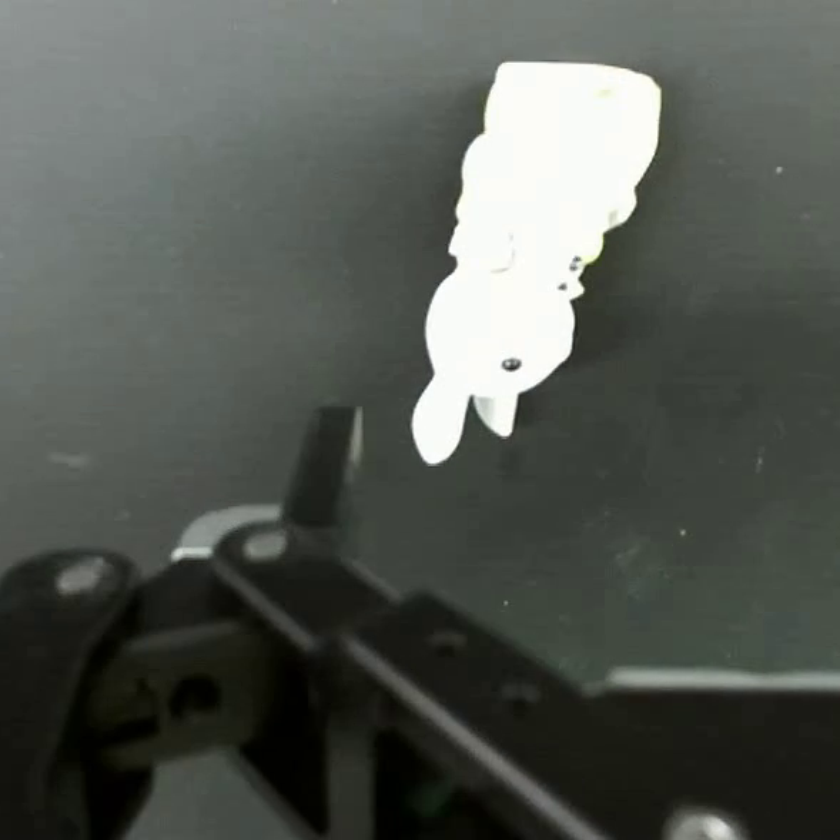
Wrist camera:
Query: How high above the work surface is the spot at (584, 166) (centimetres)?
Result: 2.1
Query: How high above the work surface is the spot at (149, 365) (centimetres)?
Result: 0.0
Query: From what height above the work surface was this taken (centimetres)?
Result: 24.0
